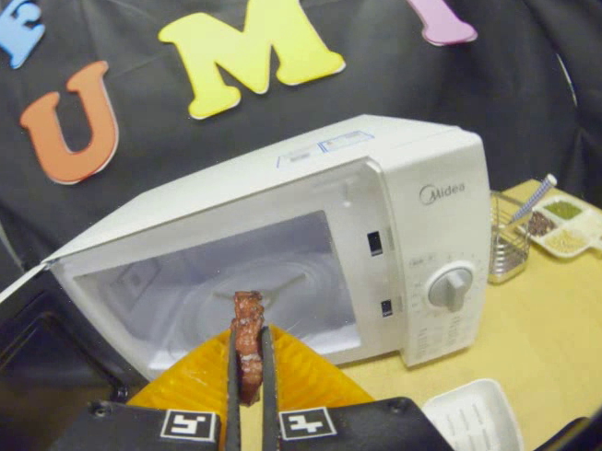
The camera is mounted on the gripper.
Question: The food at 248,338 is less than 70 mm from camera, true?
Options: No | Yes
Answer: No

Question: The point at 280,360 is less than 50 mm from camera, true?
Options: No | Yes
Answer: No

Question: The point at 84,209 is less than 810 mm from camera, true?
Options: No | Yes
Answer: Yes

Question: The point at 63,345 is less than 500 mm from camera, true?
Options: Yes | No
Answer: Yes

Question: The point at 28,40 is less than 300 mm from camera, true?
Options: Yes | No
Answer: No

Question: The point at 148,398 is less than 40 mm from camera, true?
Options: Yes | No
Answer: No

